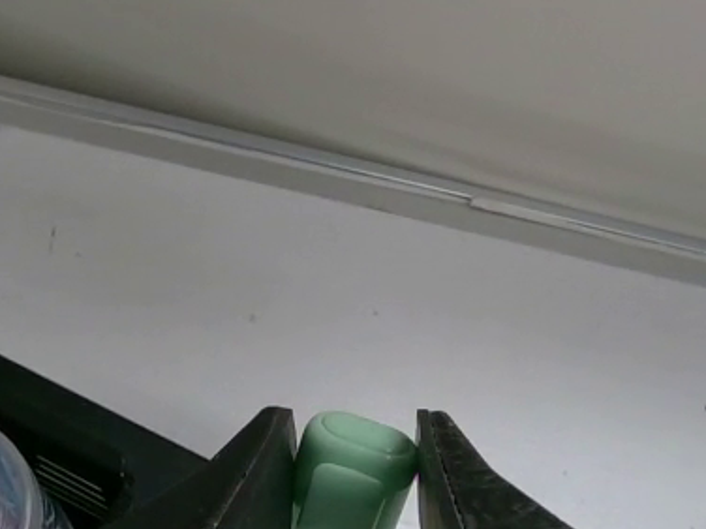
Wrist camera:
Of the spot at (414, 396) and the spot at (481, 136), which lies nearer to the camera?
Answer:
spot at (414, 396)
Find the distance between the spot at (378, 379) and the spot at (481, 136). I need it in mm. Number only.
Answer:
173
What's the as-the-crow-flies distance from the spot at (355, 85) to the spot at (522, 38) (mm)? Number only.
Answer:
102
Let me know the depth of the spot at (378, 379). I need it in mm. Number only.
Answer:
386
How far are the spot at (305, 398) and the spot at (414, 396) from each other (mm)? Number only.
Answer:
58
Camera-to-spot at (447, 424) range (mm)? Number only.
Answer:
130
